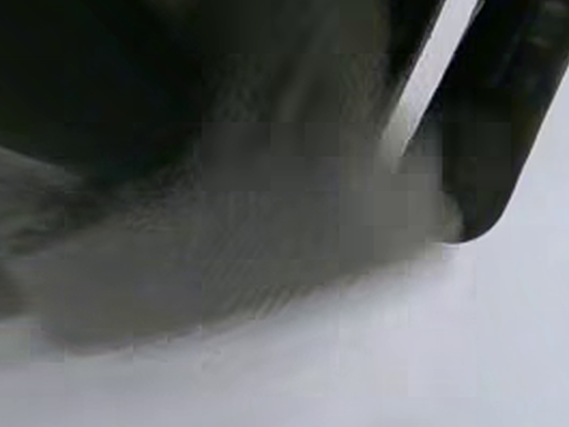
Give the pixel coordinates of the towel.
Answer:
(205, 228)

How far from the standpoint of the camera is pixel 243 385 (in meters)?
0.223

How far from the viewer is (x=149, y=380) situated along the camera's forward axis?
0.206 metres

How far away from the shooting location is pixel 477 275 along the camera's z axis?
0.947 feet

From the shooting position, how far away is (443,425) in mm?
269

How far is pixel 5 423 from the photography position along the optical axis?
18.1 cm

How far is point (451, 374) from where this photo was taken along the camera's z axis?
0.274 metres

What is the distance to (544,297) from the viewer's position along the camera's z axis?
1.013 feet
